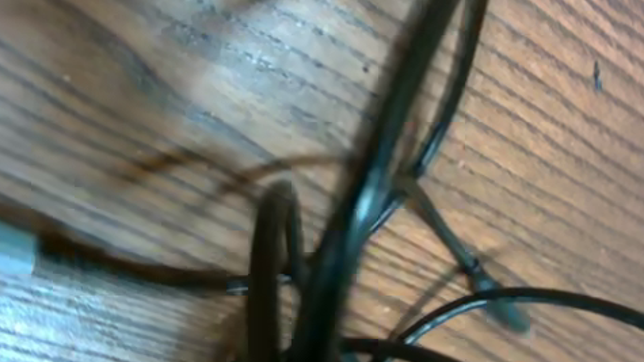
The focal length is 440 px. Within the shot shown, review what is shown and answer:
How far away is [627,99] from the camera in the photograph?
0.567 feet

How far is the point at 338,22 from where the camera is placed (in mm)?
120

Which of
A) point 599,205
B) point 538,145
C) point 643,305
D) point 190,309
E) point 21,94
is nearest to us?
point 21,94

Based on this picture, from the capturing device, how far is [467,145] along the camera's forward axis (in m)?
0.149

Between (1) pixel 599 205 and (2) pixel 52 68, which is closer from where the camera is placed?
(2) pixel 52 68

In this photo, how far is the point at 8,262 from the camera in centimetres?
10.3

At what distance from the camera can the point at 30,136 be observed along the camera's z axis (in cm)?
9.8

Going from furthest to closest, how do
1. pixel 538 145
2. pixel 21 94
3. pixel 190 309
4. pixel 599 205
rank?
pixel 599 205 > pixel 538 145 > pixel 190 309 > pixel 21 94

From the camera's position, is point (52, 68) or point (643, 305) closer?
point (52, 68)

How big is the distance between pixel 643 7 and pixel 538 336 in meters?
0.134

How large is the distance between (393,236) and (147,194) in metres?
0.079

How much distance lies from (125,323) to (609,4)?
18.6cm

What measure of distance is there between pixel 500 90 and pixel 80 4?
12.4 centimetres

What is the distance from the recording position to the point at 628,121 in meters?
0.177

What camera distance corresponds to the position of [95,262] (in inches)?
4.38

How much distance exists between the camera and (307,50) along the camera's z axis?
11.9cm

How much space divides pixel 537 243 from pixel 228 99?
13.3cm

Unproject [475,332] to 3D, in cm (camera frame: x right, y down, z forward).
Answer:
(6.1, 6.1, 17.8)

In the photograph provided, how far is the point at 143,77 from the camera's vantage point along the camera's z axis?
104mm

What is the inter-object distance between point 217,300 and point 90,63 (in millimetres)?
73

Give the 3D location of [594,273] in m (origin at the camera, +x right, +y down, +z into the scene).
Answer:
(0.118, 0.040, 0.197)

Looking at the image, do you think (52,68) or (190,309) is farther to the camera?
(190,309)

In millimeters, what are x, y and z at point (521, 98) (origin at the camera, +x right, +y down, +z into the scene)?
(66, -28, 153)
